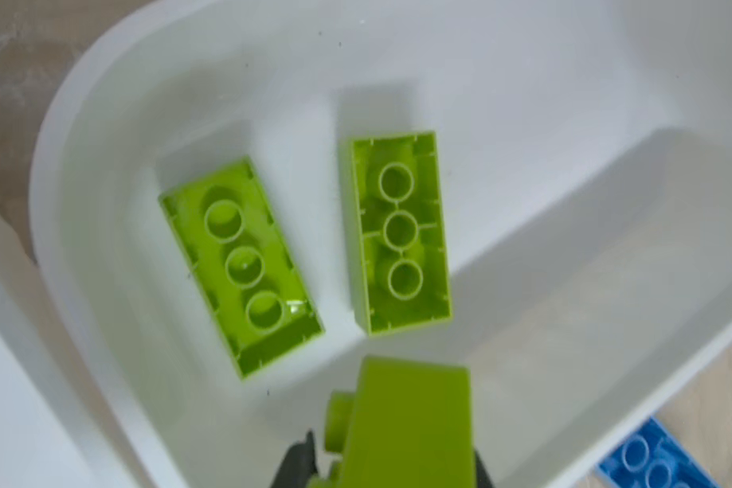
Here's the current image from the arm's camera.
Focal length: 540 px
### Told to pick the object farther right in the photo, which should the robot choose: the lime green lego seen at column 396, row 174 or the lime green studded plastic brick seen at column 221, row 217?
the lime green lego

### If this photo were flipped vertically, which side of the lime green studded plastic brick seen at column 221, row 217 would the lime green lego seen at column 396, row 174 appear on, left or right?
right

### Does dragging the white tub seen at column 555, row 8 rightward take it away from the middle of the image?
yes

